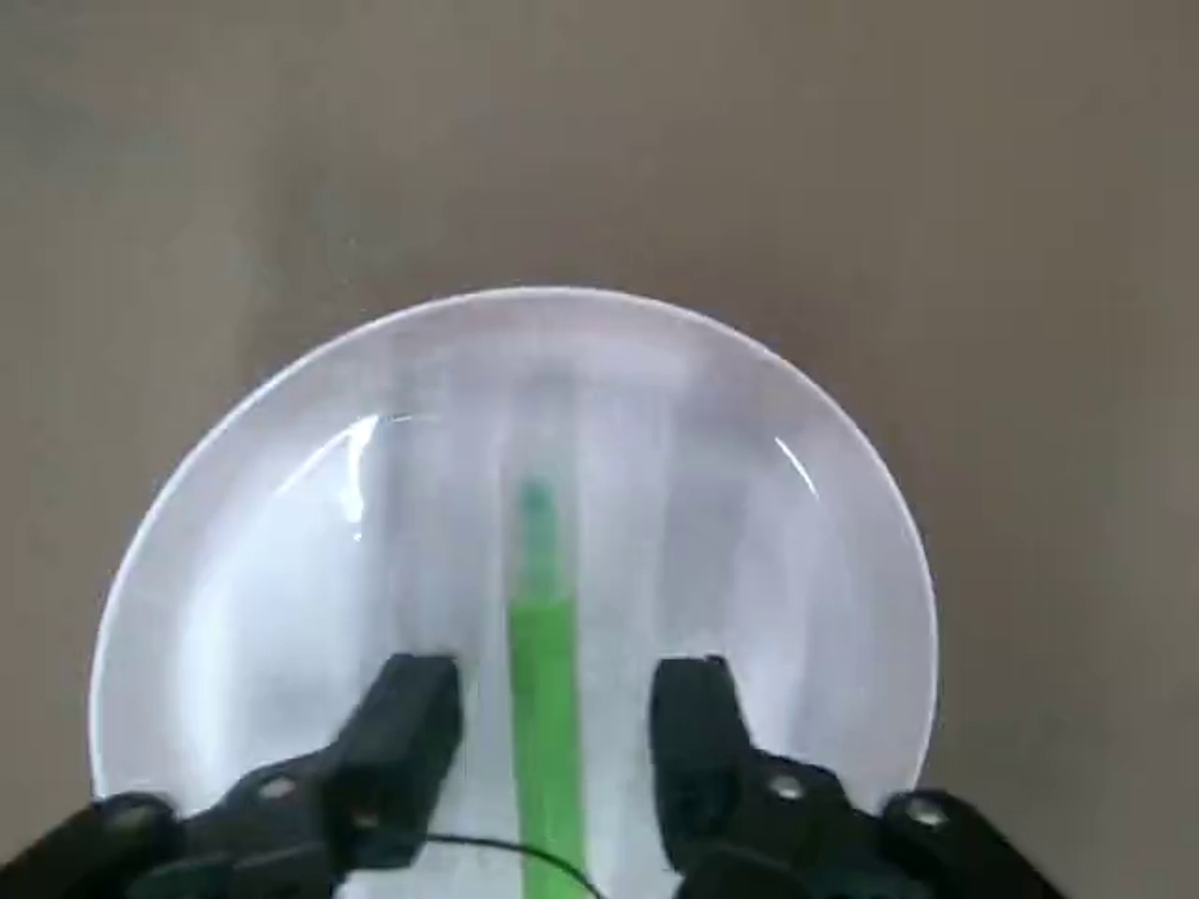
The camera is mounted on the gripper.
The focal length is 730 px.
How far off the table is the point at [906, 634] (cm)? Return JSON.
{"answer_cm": 1.5}
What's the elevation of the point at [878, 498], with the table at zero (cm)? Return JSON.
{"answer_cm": 1.7}
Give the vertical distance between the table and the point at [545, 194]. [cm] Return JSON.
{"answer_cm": 0.0}
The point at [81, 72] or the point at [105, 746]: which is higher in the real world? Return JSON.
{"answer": "point at [105, 746]"}
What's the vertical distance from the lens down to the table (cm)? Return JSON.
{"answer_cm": 17.0}
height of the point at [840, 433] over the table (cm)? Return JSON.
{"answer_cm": 1.8}
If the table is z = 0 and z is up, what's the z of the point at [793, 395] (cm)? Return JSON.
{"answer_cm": 1.6}
